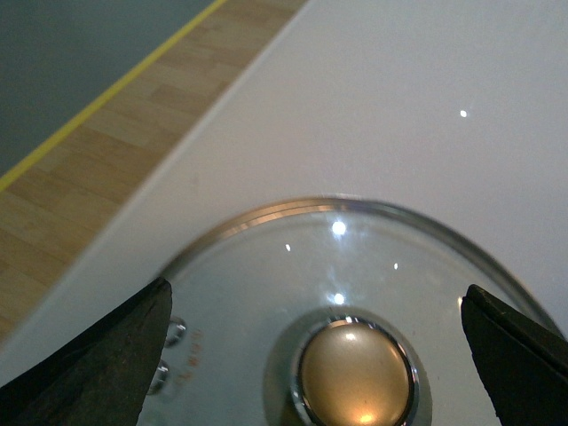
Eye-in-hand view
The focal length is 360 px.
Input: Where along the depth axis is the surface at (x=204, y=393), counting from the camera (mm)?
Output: Approx. 175 mm.
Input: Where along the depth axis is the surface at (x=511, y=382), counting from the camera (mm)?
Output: Approx. 81 mm.
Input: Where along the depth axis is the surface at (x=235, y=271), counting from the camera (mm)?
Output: Approx. 218 mm.
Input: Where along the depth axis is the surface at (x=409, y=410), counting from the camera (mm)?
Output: Approx. 107 mm.
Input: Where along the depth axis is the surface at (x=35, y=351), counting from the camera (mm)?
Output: Approx. 193 mm.
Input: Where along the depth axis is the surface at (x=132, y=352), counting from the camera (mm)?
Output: Approx. 79 mm.
